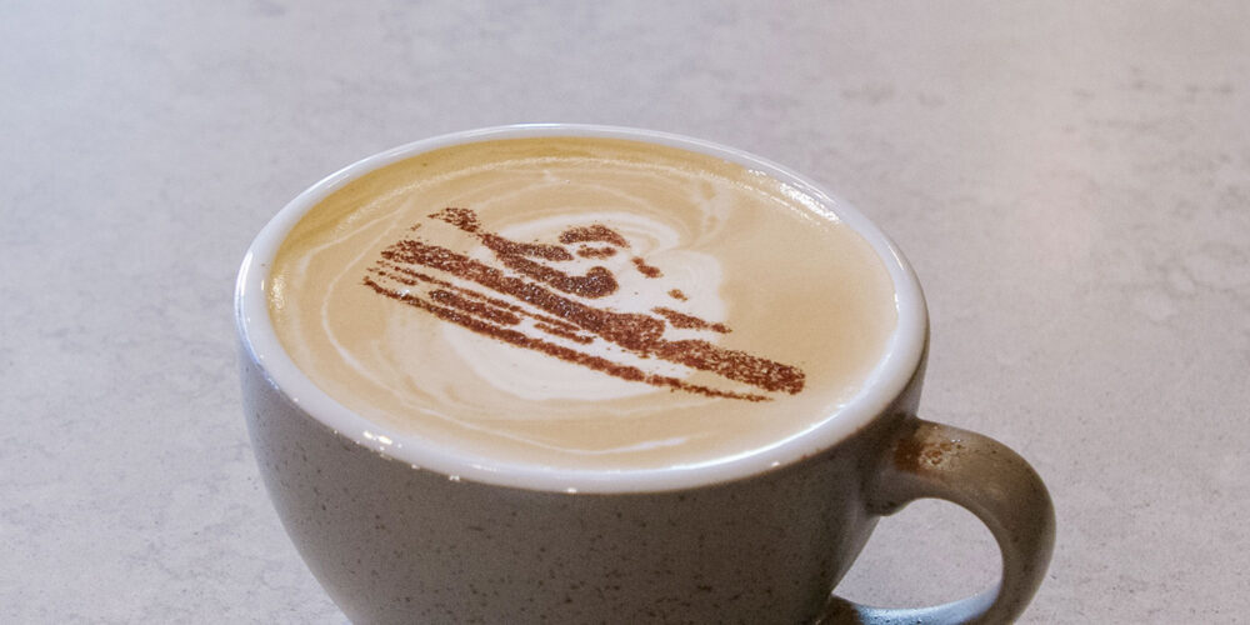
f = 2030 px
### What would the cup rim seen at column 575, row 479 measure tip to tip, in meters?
0.100m.

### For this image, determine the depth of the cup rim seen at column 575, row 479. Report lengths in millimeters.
279mm.

